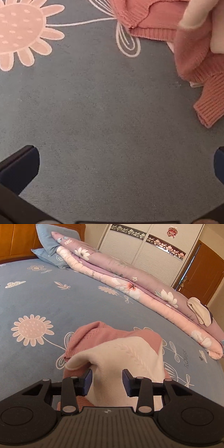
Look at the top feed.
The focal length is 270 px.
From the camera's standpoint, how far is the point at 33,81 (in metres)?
0.29

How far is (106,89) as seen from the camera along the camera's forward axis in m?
0.29

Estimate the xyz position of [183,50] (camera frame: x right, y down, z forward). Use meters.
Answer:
(0.075, -0.064, 0.270)

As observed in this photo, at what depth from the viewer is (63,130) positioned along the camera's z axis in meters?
0.27

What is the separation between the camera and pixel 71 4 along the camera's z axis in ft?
1.13

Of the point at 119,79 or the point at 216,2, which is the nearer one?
the point at 216,2

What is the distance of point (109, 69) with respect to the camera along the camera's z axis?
299 mm

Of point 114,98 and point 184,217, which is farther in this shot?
point 114,98

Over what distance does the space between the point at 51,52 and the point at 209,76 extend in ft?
0.59

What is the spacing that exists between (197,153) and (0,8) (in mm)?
320

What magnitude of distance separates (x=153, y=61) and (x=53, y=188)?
0.585 feet

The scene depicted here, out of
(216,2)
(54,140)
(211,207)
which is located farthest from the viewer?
(54,140)

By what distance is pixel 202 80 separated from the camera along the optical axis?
0.919 feet

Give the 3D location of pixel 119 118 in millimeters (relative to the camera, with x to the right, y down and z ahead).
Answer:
(7, 7, 273)

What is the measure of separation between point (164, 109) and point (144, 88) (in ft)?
0.11

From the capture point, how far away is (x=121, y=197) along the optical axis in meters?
0.24

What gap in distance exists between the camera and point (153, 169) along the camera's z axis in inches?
9.83

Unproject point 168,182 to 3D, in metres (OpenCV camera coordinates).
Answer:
(0.053, 0.067, 0.244)

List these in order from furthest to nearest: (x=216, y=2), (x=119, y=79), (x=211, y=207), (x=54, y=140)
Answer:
(x=119, y=79)
(x=54, y=140)
(x=211, y=207)
(x=216, y=2)

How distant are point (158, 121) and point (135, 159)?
0.155ft

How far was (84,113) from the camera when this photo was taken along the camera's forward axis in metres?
0.28

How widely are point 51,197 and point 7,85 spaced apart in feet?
0.44

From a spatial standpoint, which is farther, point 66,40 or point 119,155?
point 66,40
